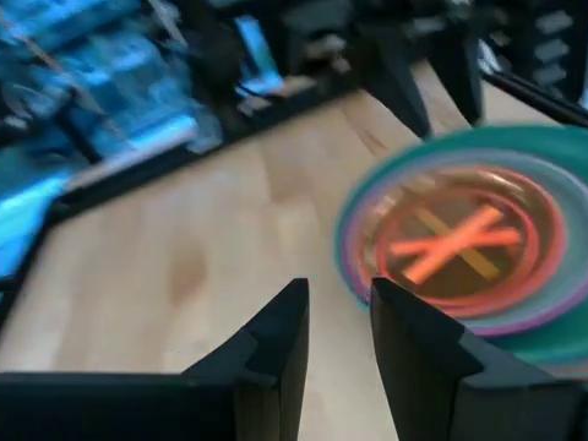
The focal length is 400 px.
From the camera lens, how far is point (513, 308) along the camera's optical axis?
256 mm

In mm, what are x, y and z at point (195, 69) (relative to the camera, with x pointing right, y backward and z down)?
(-146, -592, -225)

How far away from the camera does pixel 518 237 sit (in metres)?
0.301

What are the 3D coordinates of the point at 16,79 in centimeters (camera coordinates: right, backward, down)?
(-127.9, -184.0, -65.2)

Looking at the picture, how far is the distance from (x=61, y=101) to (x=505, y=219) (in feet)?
6.748

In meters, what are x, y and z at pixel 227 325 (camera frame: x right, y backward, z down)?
(-0.064, -0.383, 0.101)

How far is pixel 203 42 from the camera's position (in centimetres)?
55.5

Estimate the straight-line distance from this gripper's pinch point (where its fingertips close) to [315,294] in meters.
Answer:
0.269

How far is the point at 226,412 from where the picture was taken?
3.5cm

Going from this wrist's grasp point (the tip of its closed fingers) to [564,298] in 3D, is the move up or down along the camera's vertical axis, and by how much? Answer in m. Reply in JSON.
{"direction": "down", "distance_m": 0.029}

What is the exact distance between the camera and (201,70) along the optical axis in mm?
586

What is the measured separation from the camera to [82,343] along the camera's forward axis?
0.435 meters

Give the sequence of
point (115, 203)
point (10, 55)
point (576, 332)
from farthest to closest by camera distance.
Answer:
point (10, 55) → point (115, 203) → point (576, 332)

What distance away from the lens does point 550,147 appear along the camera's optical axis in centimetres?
34.8

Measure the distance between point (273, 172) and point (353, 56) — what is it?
0.290 metres

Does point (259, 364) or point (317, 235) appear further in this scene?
point (317, 235)

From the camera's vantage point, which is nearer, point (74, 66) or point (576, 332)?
point (576, 332)

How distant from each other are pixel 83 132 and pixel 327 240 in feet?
6.676

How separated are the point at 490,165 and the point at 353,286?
0.165 m

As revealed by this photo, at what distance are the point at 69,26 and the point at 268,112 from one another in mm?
2736

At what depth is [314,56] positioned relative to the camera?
27.7cm

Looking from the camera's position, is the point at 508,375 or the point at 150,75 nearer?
the point at 508,375

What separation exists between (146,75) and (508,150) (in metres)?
3.023

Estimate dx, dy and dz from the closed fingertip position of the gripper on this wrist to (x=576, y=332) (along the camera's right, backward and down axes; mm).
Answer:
(165, -134, 50)

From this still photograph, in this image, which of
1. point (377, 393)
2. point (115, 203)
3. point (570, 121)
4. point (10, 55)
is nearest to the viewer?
point (377, 393)

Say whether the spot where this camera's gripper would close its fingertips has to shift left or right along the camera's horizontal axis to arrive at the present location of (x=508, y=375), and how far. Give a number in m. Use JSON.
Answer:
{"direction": "right", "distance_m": 0.019}

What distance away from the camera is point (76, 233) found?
629 millimetres
